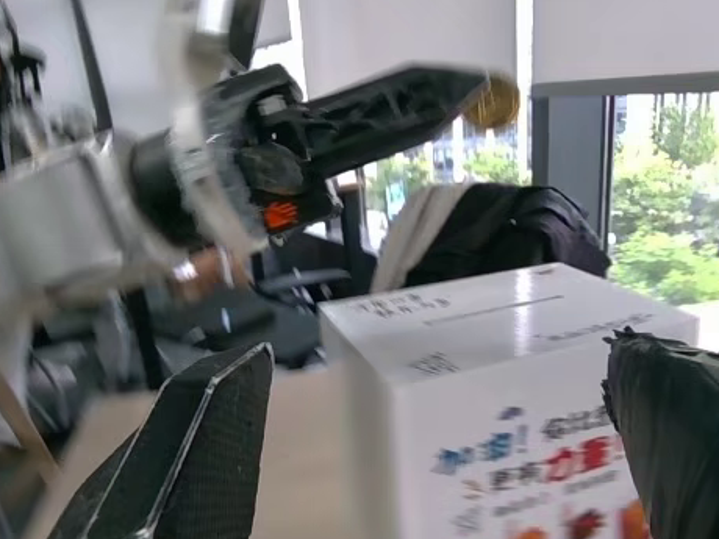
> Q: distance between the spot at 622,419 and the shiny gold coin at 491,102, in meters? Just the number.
0.178
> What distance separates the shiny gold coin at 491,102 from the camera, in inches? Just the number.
9.9
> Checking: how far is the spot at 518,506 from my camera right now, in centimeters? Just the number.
25.7
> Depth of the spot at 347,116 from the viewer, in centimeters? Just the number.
22.6
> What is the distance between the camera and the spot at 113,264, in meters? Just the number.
0.241
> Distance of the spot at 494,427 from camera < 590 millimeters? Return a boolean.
True
